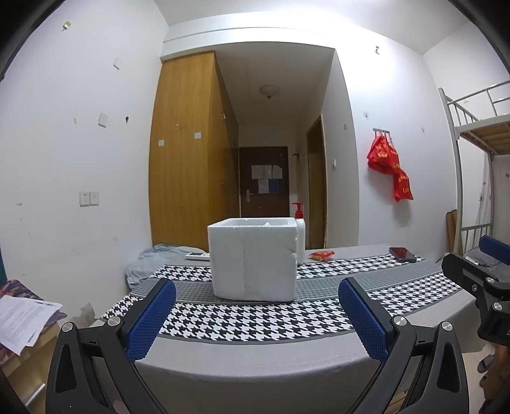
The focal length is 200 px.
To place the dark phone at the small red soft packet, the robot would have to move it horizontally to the left in the image.
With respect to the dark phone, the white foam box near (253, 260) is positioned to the left in the frame.
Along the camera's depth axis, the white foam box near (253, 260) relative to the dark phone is closer.
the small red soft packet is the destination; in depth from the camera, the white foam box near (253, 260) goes farther
